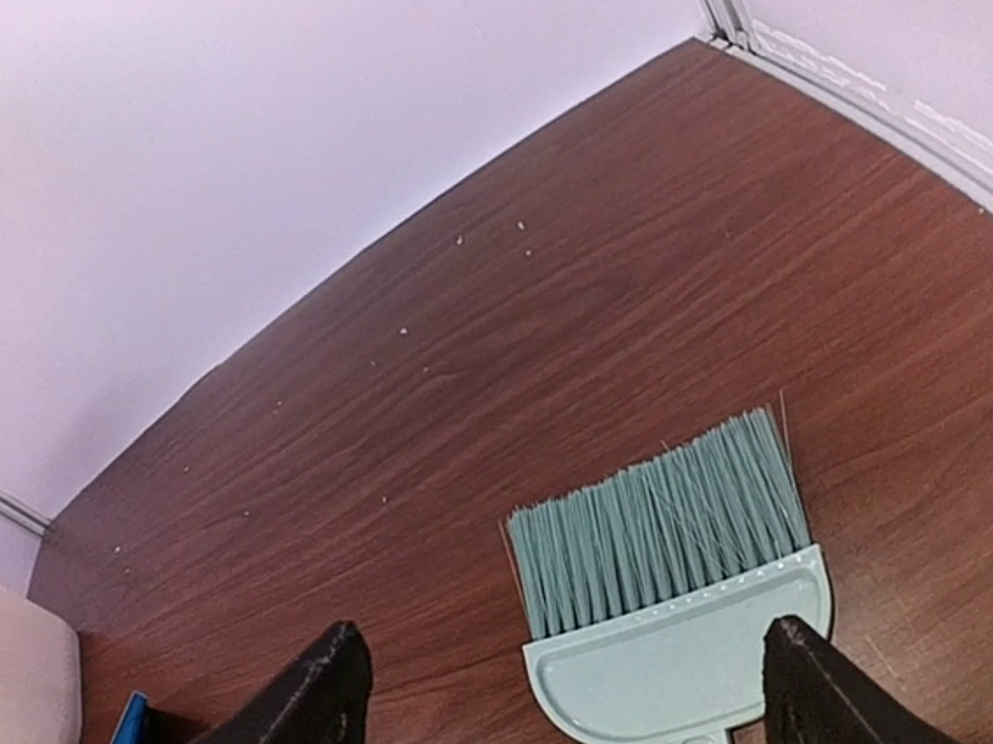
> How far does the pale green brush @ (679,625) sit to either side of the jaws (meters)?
Just about 0.044 m right.
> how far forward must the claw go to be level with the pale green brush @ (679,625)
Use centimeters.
Roughly 7.7 cm.
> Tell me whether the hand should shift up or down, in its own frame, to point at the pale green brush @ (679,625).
It's down in the gripper's frame.
